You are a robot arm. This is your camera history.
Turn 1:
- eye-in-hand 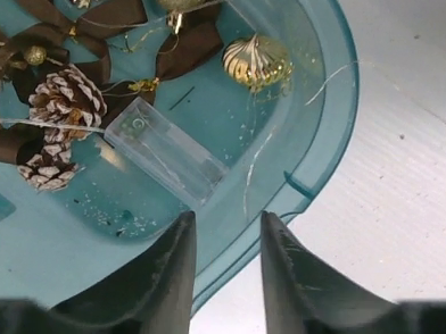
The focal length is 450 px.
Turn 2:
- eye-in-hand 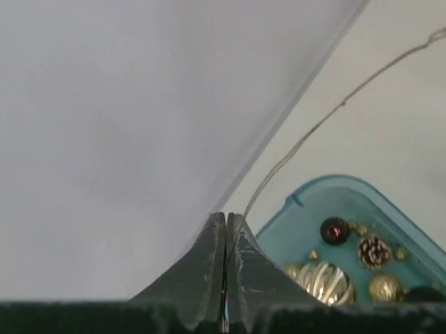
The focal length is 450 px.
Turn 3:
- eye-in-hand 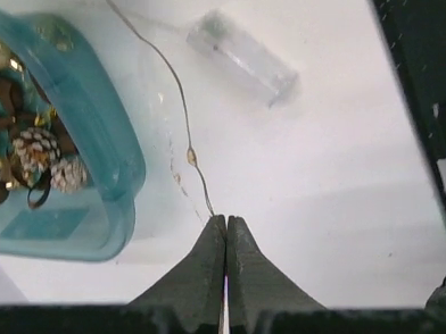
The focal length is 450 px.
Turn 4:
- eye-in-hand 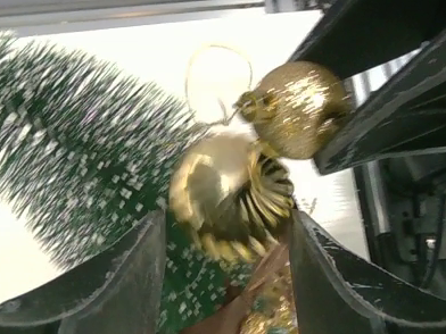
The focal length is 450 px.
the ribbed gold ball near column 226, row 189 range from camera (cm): 13.2
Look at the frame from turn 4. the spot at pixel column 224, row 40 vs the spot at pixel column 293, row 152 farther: spot at pixel column 224, row 40
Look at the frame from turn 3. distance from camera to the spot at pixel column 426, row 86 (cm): 28.6
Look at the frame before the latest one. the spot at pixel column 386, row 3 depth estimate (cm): 27.0
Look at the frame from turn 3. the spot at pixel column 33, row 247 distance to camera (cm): 48.4
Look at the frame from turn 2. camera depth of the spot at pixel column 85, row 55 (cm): 48.1
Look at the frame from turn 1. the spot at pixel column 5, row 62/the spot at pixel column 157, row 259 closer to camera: spot at pixel column 157, row 259
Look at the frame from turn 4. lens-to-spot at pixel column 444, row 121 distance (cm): 16.8
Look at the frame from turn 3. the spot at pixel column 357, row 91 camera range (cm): 31.0
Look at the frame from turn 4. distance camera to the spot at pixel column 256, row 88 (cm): 16.4
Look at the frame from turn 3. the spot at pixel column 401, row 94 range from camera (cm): 29.8
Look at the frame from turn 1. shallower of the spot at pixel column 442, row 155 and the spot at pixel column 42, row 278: spot at pixel column 442, row 155
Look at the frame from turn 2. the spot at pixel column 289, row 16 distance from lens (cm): 61.3
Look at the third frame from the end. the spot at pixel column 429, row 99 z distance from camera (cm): 55.9
